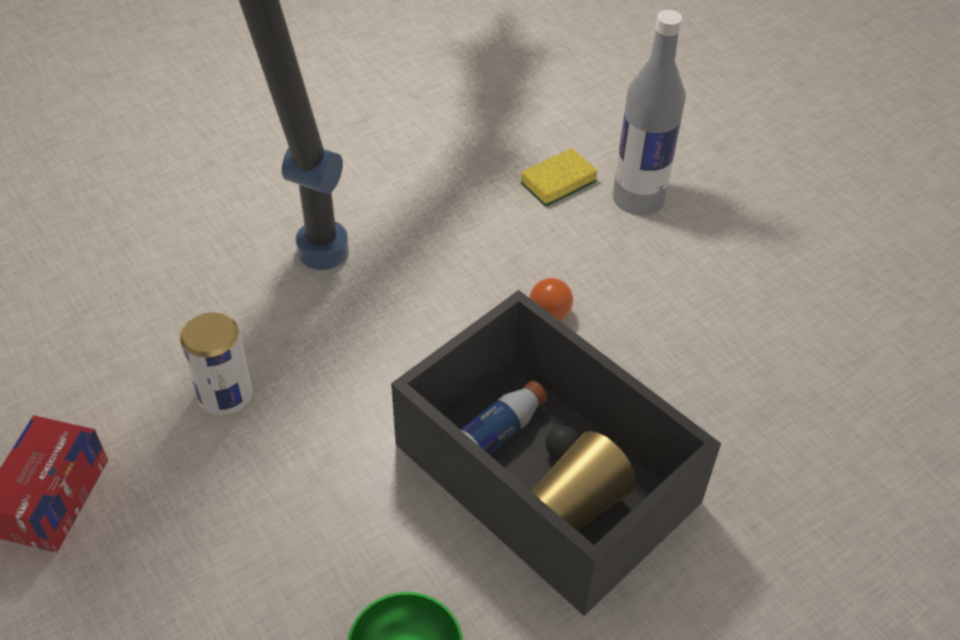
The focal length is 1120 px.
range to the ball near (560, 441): 1.3 m
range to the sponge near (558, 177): 1.6 m
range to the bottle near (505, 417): 1.3 m
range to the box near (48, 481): 1.2 m
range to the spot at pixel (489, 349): 1.3 m
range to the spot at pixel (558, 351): 1.3 m
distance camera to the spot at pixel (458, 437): 1.2 m
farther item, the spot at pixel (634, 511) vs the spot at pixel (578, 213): the spot at pixel (578, 213)
